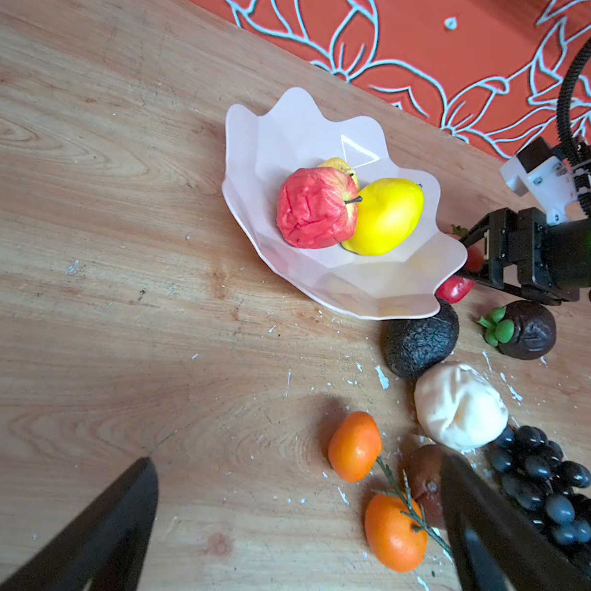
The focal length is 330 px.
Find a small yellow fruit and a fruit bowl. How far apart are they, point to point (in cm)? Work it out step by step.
Small yellow fruit: pixel (392, 198), depth ≈ 31.3 cm
Fruit bowl: pixel (373, 288), depth ≈ 31.9 cm
Offset in the image plane ≈ 8.1 cm
Depth offset = 31.9 − 31.3 = 0.6 cm
Total distance = √(offset in the image plane² + depth offset²) = √(8.1² + 0.6²) = 8.1 cm
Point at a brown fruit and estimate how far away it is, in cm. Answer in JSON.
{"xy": [422, 466], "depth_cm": 23.9}
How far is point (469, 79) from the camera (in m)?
0.577
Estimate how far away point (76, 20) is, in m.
0.360
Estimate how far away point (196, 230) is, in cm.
29.5
